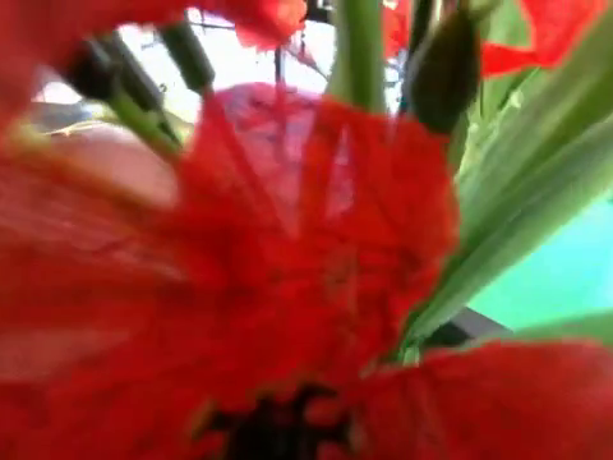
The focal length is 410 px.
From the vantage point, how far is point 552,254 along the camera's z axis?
420 mm

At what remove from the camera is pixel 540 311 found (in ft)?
1.15

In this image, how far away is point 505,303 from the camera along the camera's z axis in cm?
35.8

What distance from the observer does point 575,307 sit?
0.36m

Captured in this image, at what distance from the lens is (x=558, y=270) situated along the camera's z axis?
400 mm
